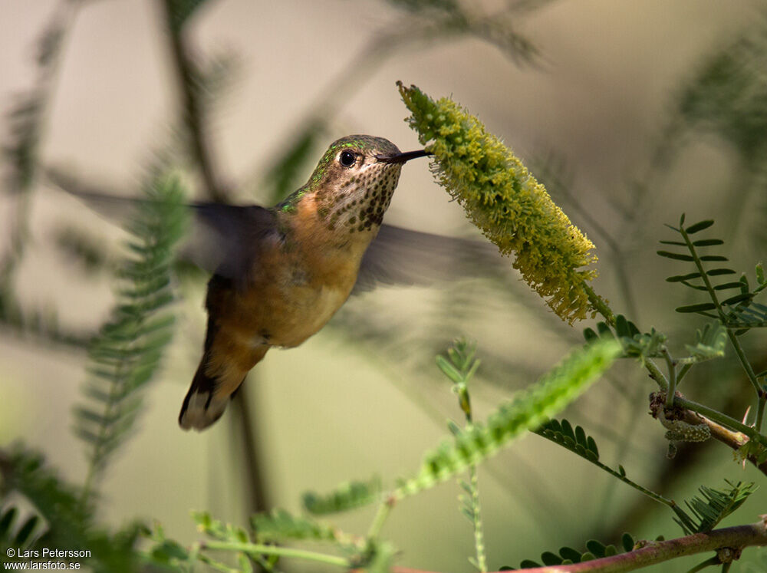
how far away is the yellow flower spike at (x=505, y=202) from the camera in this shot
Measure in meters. The yellow flower spike at (x=505, y=202) sits about 0.284 m away.
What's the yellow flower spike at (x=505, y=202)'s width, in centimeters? About 1.9 cm, judging by the image.
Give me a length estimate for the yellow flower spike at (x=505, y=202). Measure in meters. Roughly 0.076 m.
